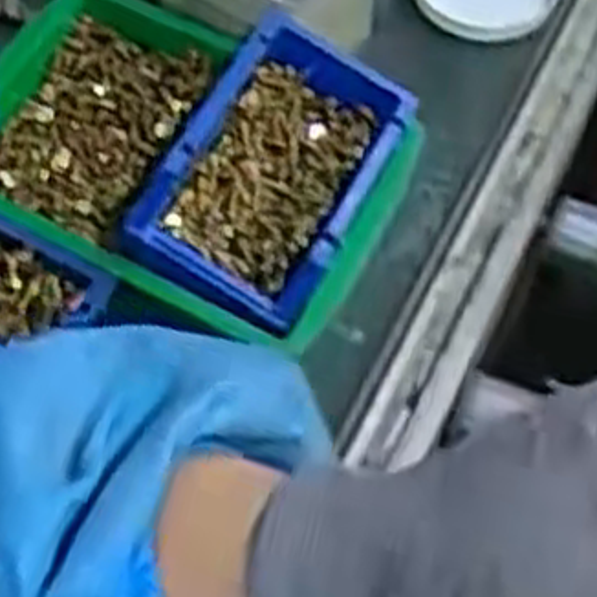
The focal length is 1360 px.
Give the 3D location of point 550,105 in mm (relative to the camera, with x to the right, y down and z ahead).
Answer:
(172, -131, 922)

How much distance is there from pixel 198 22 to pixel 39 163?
0.425 feet

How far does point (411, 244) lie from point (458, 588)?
0.55 metres

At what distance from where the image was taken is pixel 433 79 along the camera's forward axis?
87.8 centimetres

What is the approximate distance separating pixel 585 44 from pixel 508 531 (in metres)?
0.71

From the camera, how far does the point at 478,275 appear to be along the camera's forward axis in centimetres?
86.0

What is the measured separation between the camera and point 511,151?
89.5cm

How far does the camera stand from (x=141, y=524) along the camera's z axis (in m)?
0.34

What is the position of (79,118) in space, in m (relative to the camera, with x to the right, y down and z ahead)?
(-0.131, -0.108, 0.806)

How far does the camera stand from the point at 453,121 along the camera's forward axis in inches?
34.42

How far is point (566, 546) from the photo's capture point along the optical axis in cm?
28.7

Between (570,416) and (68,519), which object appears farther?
(68,519)

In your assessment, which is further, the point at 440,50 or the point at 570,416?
the point at 440,50

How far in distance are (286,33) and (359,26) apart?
0.341ft

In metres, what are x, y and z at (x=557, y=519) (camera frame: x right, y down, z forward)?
(0.054, 0.046, 0.290)

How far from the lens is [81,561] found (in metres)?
0.33

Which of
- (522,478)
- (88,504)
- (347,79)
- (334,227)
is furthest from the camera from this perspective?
(347,79)

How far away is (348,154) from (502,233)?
0.14 m

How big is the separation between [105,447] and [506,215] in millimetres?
591

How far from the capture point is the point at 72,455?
351 mm

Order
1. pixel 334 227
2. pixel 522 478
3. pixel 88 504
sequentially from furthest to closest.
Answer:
1. pixel 334 227
2. pixel 88 504
3. pixel 522 478

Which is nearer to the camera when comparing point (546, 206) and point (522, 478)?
point (522, 478)

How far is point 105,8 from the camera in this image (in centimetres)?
82.7
